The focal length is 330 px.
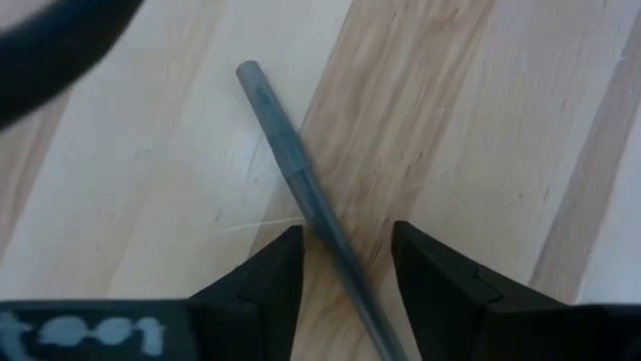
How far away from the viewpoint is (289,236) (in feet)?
0.307

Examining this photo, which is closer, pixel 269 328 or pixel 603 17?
pixel 269 328

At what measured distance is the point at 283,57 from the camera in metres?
0.098

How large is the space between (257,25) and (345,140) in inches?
1.76

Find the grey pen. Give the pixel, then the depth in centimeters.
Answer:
(305, 196), 9.6 centimeters

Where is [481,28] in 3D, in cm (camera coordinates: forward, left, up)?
(9.2, -4.6, 4.5)

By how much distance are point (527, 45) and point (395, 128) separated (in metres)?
0.044

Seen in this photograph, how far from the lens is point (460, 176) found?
0.094 meters

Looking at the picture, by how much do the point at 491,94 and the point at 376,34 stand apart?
3.8 centimetres

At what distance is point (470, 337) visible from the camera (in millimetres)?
62

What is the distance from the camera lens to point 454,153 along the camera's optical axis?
0.310 ft

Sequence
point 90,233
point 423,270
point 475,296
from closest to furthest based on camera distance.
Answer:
point 475,296 → point 423,270 → point 90,233

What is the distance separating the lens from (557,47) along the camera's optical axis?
0.090 metres

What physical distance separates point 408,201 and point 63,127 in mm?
117

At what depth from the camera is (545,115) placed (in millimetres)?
91

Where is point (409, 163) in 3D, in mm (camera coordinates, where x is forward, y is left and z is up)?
(96, -25, 6)

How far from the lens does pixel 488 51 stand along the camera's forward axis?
0.092 meters

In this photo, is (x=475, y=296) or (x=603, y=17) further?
(x=603, y=17)
